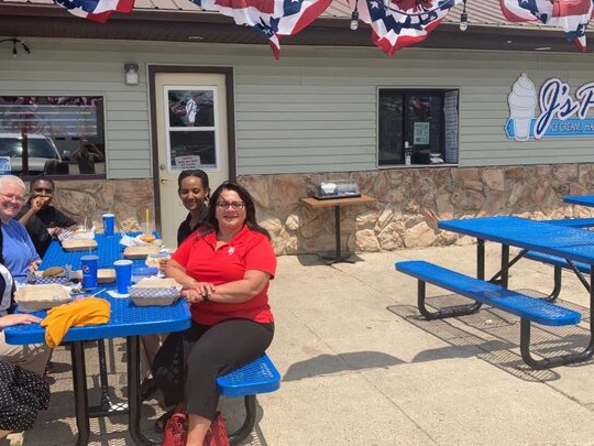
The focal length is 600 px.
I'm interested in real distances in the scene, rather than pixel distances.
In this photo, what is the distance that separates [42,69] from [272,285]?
3531 mm

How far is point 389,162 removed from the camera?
8.43 meters

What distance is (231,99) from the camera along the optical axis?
7399mm

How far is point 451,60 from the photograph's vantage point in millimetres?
8235

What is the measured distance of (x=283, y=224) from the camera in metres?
7.80

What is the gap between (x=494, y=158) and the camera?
28.5ft

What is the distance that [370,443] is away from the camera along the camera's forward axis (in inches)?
123

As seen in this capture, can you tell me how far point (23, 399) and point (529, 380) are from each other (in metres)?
3.02

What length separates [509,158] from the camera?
8.78 meters

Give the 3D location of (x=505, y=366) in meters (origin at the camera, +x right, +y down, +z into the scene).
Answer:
(1.44, 0.99, 4.19)

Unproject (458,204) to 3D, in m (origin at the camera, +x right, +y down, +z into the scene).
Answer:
(2.29, -0.27, 8.57)

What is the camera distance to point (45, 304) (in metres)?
2.70

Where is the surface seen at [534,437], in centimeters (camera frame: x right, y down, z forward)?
(124, 113, 318)

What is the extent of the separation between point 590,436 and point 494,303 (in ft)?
3.91

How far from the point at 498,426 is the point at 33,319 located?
244 centimetres

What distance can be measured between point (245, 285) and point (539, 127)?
716 cm

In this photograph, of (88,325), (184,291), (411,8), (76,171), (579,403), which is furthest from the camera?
(76,171)

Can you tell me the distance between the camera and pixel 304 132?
774 cm

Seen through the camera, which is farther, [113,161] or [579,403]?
[113,161]

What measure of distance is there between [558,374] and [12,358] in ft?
11.0

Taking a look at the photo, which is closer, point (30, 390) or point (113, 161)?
point (30, 390)

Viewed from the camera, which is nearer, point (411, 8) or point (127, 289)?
point (127, 289)

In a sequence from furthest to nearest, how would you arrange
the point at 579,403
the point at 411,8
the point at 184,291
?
the point at 411,8 > the point at 579,403 > the point at 184,291
